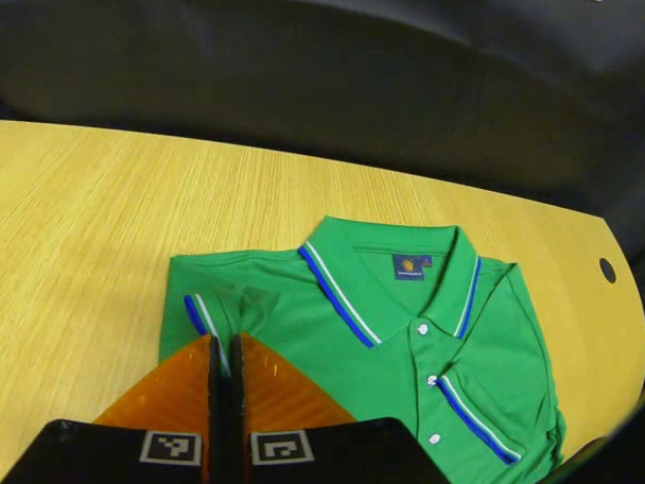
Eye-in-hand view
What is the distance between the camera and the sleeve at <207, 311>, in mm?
Approx. 143 mm.

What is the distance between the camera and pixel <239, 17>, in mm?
Approx. 217 mm.

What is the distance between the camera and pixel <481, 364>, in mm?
Approx. 215 mm.

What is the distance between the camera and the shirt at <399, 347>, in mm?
Approx. 212 mm.

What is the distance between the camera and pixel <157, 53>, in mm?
Approx. 234 mm.

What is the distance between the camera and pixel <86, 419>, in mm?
Approx. 125 mm.

